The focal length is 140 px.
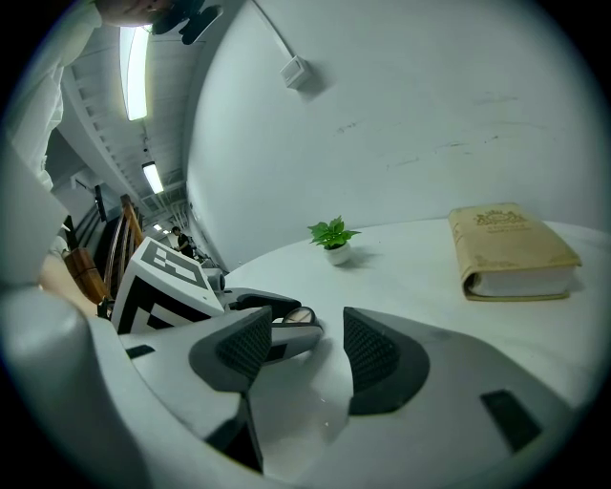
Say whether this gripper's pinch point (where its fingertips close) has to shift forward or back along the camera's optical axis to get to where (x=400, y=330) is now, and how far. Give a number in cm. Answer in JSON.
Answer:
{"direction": "back", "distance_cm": 5.4}

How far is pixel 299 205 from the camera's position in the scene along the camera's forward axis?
64.8cm

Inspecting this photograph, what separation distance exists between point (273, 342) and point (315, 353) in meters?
0.07

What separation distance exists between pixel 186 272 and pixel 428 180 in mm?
487

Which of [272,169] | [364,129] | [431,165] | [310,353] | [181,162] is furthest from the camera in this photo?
[181,162]

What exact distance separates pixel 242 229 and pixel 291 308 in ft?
4.07

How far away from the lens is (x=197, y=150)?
4.374 feet

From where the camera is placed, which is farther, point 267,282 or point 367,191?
point 367,191

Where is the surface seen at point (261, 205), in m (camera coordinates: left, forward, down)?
(0.292, 0.865, -0.211)

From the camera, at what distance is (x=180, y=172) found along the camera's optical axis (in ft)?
8.80

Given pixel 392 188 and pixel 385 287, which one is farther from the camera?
pixel 392 188

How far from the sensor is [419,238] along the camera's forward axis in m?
0.28

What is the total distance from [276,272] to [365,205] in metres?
0.35

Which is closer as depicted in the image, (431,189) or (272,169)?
(431,189)

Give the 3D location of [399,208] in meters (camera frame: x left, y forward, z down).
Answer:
(-0.269, 0.379, -0.091)

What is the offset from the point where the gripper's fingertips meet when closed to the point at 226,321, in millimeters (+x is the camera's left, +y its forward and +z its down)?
(37, -40, -9)

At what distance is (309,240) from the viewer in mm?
582

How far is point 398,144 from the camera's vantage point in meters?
0.30

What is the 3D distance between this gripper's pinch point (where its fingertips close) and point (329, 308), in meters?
0.13

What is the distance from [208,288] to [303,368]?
137 millimetres

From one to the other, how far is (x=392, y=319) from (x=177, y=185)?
4.57 metres

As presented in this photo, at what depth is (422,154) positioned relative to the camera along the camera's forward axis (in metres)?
0.28

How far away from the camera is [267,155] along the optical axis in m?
0.63

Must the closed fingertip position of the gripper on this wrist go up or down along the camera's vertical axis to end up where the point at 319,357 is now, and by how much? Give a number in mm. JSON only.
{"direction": "down", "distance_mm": 85}

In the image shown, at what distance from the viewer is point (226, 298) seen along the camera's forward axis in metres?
0.15

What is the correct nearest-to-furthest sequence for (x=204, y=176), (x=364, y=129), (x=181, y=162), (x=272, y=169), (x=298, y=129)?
(x=364, y=129) → (x=298, y=129) → (x=272, y=169) → (x=204, y=176) → (x=181, y=162)

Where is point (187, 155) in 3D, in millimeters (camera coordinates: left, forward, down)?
(1980, 1762, -1389)
